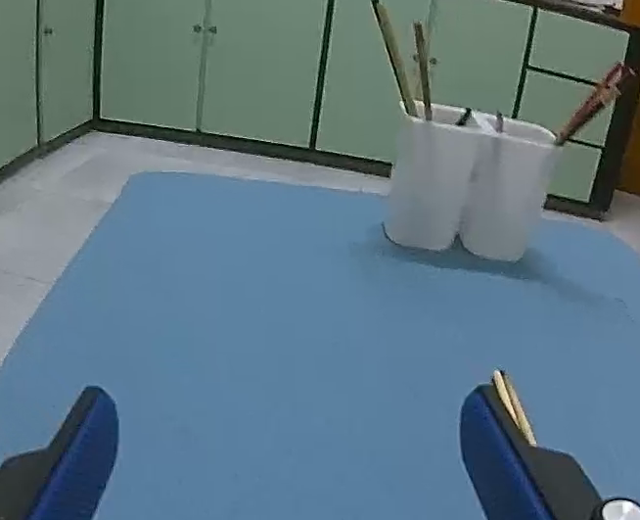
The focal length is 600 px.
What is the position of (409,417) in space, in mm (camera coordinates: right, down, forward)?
(55, 95, 354)

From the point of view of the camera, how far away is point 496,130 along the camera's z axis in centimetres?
54.8

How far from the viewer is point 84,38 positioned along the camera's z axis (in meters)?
2.163

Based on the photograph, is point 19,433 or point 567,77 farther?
point 567,77

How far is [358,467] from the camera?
311 millimetres

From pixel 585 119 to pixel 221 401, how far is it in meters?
0.387

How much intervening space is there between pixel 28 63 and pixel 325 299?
6.000ft

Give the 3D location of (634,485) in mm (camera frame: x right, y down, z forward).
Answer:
(193, 137, 313)

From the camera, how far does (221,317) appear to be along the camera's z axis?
1.380ft

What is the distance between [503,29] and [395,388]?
1.969m

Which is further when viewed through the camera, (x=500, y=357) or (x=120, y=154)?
(x=120, y=154)

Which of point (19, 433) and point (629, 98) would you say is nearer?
point (19, 433)

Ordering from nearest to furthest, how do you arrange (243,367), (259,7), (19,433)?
(19,433) < (243,367) < (259,7)

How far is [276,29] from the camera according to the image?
2.147m

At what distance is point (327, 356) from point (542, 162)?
0.274m

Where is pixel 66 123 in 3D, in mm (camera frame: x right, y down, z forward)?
(-997, -535, 2177)

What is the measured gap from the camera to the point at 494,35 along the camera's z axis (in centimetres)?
202.0

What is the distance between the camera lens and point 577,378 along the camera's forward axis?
16.07 inches

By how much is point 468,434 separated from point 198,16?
7.640 ft

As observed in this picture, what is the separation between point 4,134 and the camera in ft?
5.835

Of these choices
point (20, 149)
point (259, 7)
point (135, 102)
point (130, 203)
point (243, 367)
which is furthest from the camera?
point (135, 102)

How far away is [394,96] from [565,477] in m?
2.216

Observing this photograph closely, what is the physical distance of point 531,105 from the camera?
2109 millimetres
